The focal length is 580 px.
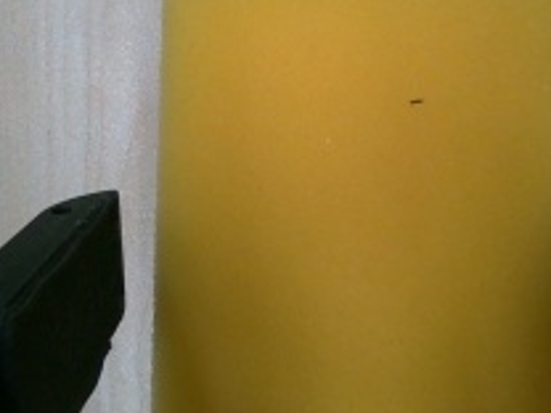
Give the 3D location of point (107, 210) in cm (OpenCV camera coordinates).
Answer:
(-2.5, 0.0, 8.6)

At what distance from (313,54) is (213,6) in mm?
19

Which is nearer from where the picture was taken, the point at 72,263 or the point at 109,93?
the point at 72,263

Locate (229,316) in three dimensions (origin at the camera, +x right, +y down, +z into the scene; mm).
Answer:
(-6, 15, 79)

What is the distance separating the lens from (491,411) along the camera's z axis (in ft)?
0.250

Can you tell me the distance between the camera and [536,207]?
0.077m

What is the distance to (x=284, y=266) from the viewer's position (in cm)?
7.8

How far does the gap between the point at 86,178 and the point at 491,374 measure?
95 millimetres

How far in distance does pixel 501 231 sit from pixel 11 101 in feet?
0.368

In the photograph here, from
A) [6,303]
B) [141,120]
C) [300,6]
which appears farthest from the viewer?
[141,120]

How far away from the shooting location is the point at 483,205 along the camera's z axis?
0.077 metres

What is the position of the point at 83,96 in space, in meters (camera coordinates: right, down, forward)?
(-0.044, -0.026, 0.133)

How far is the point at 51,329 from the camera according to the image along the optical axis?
0.072 metres

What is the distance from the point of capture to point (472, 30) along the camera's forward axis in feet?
0.298

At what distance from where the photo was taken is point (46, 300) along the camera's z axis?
0.071 metres

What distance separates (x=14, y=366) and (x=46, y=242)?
0.061ft

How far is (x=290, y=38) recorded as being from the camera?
93 mm

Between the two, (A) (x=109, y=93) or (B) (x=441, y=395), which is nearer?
(B) (x=441, y=395)

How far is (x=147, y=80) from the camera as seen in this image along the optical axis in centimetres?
13.2

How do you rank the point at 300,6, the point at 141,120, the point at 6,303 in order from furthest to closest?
the point at 141,120 → the point at 300,6 → the point at 6,303

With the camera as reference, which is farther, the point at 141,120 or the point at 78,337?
the point at 141,120
